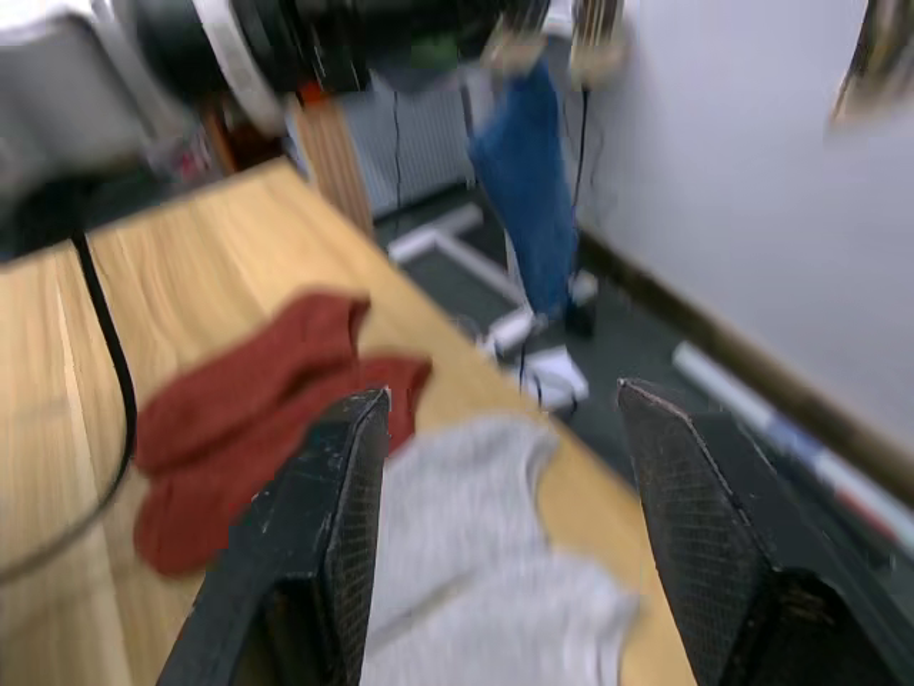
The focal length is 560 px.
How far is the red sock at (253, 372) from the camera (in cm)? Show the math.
Physical size ≈ 16.9 cm
Endpoints: (136, 445), (367, 303)
Size in the image = √((367 - 136)² + (445 - 303)²) = 271 px
Depth = focal length × physical size / size in the image = 560 × 16.9 / 271 = 34.9 cm
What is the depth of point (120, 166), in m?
0.20
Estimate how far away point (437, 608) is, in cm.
24.5
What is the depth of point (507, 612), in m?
0.24
